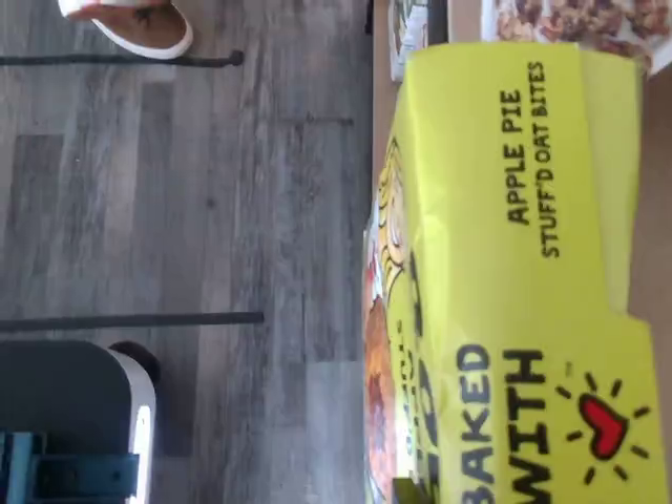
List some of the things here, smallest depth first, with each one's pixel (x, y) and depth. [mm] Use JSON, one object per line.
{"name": "food package", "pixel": [407, 19], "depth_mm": 872}
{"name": "brown shoe", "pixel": [162, 32], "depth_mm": 1104}

